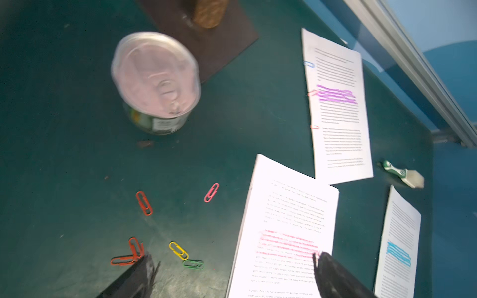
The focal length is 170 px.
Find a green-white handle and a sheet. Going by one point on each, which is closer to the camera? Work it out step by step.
Green-white handle: pixel (388, 167), depth ≈ 42.5 cm
Sheet: pixel (333, 65), depth ≈ 37.7 cm
Compare the depths: 37.7 < 42.5
Closer: sheet
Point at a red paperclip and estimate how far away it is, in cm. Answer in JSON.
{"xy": [209, 196], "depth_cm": 22.9}
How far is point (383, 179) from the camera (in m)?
0.437
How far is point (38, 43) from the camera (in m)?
0.165
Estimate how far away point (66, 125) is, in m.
0.169
